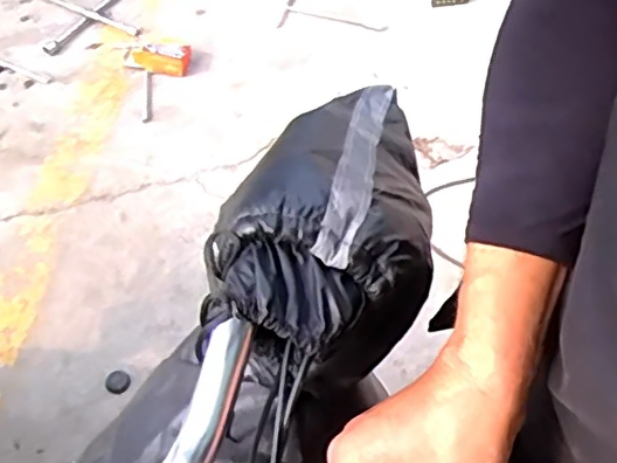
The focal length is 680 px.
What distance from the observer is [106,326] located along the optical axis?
4.455ft

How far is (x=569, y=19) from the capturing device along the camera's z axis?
33.5 cm

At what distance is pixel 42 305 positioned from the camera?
1323 millimetres

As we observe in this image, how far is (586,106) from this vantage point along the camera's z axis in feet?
1.05

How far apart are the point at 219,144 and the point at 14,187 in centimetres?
45.9

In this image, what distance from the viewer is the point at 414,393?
32.9 centimetres

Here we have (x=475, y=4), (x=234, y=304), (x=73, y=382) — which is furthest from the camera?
(x=475, y=4)

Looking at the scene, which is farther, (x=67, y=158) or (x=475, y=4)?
(x=475, y=4)

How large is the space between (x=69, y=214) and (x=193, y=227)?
262mm

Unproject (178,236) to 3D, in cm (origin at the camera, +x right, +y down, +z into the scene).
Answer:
(-28.1, 1.1, 147.9)

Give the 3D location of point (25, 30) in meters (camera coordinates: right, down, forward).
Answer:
(-0.702, -0.497, 1.706)

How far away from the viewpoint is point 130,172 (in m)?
1.54

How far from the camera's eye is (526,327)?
1.039ft

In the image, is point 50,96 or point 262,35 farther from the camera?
point 262,35

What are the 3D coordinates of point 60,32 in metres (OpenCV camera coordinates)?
(-0.619, -0.497, 1.714)

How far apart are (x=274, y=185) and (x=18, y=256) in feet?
3.81

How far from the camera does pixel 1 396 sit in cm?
125.5

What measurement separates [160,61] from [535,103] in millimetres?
1485

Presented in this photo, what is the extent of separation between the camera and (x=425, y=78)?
1.79 m

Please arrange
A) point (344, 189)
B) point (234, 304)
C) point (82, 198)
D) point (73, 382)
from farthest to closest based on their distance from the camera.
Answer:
point (82, 198), point (73, 382), point (344, 189), point (234, 304)

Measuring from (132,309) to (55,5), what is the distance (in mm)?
868

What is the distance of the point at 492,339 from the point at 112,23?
1672mm

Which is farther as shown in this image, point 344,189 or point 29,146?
point 29,146
